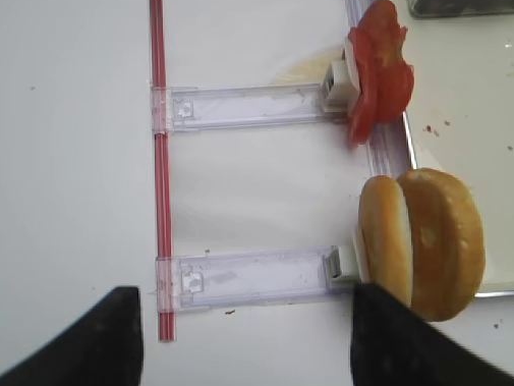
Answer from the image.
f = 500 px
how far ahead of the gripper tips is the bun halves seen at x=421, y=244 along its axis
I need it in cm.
17.1cm or so.
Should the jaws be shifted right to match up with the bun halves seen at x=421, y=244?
yes
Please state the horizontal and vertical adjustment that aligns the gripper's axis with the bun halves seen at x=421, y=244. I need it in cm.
You'd move 10.9cm to the right and 6.4cm down.
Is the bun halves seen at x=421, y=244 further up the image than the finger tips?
Yes.
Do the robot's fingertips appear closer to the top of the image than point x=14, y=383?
Yes.
